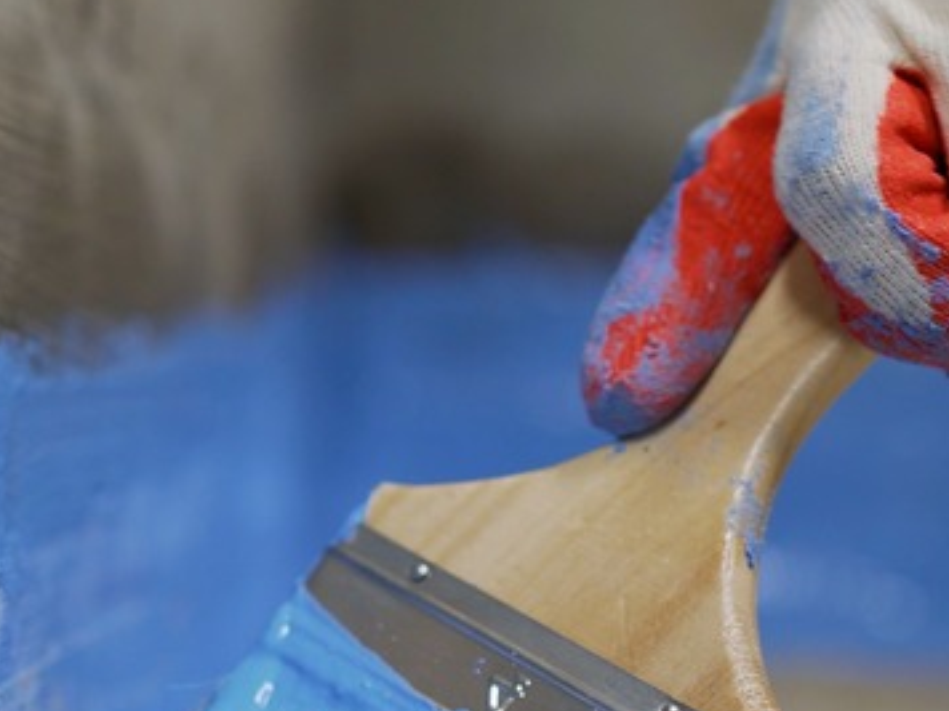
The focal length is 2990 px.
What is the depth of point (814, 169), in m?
0.561
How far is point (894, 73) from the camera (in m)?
0.566
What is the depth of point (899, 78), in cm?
56.6
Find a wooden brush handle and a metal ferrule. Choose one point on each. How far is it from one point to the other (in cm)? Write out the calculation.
Wooden brush handle: pixel (659, 515), depth: about 57.9 cm
Metal ferrule: pixel (553, 707), depth: about 56.1 cm
Gap in the image plane: about 4.2 cm
Depth gap = 57.9 - 56.1 = 1.8 cm
Distance = sqrt(gap in the image plane^2 + depth gap^2) = sqrt(4.2^2 + 1.8^2) = 4.6 cm
